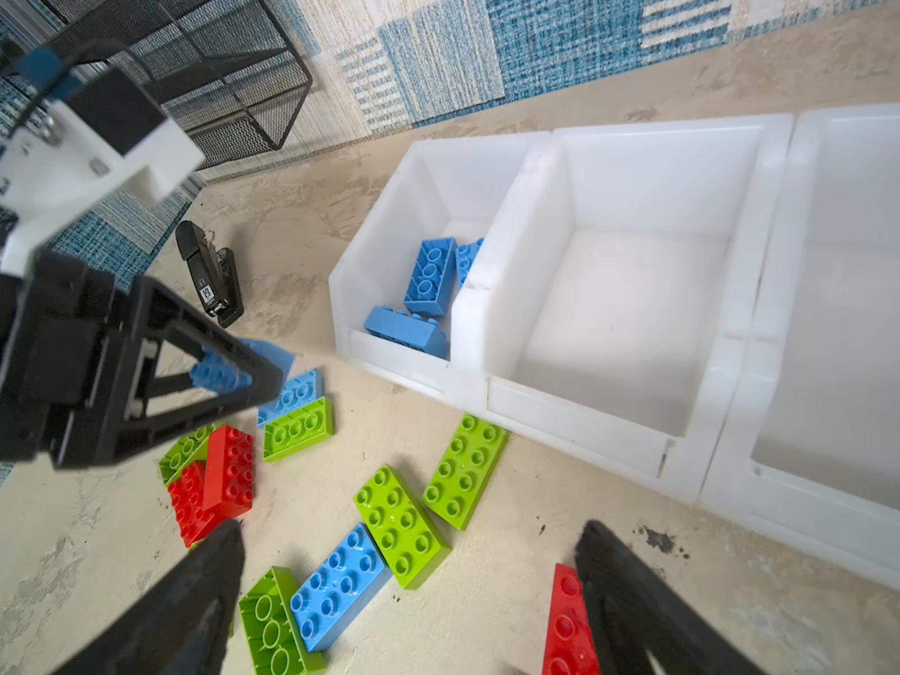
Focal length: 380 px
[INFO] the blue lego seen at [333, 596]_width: 3.5 centimetres.
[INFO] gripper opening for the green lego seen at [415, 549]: 3.4 centimetres.
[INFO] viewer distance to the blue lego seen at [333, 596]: 23.2 centimetres.
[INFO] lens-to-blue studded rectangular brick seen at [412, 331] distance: 28.3 centimetres.
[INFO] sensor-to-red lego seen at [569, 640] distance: 17.5 centimetres.
